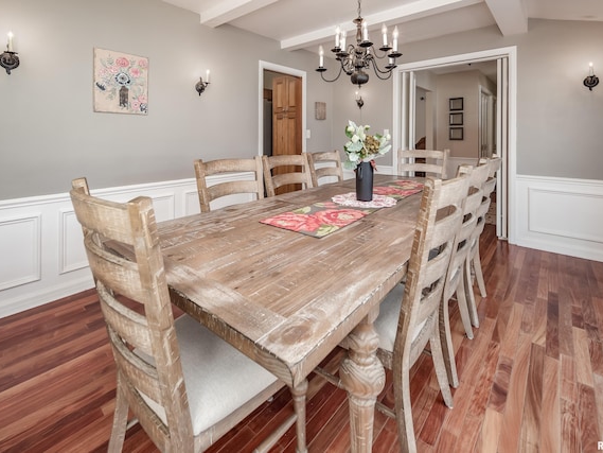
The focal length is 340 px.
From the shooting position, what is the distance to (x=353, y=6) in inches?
122

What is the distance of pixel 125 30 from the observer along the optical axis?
2691 millimetres

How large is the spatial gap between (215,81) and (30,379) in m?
2.89

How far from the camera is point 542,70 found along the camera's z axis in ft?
11.5

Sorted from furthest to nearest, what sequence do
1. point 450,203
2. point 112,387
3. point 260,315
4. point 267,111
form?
point 267,111, point 112,387, point 450,203, point 260,315

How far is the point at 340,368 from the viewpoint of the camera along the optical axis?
3.25ft

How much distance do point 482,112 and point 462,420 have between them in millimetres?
6826

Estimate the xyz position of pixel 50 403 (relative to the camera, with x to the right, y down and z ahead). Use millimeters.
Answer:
(-1123, 790, 1495)

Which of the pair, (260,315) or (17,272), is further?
(17,272)

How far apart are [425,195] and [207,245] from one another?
2.54 ft

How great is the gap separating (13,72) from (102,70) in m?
0.57

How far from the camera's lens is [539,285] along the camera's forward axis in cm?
277

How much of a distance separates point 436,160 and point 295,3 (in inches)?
194

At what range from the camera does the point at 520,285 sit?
2.77 metres

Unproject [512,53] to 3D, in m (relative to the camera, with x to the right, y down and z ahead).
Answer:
(2.19, -1.80, 3.62)

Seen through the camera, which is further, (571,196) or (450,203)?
(571,196)

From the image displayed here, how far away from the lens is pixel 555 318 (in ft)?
7.36

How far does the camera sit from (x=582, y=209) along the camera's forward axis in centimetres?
344

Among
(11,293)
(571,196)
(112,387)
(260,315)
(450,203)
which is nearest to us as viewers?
(260,315)

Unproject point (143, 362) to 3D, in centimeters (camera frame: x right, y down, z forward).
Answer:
(-38, 33, 82)

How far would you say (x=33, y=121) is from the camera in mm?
2292

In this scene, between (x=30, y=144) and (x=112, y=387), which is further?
(x=30, y=144)

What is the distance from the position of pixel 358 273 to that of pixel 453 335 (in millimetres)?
1371
